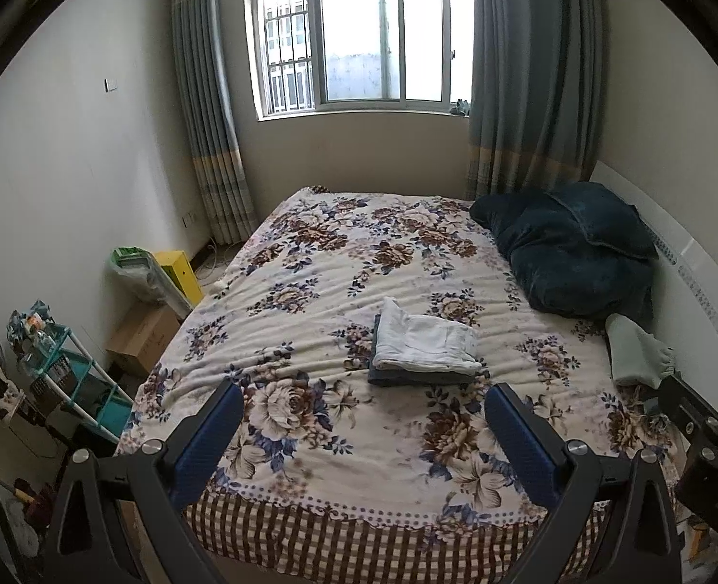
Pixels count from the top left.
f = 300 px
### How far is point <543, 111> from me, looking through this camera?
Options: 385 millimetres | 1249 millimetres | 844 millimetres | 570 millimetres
1249 millimetres

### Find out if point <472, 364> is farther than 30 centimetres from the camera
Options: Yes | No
Yes

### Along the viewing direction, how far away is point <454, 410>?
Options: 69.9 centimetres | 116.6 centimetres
69.9 centimetres

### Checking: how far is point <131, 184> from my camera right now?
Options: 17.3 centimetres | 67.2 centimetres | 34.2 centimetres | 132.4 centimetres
132.4 centimetres

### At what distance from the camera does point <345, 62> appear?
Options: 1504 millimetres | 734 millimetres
1504 millimetres

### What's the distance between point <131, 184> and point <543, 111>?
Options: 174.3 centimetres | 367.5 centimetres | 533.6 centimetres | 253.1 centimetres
253.1 centimetres

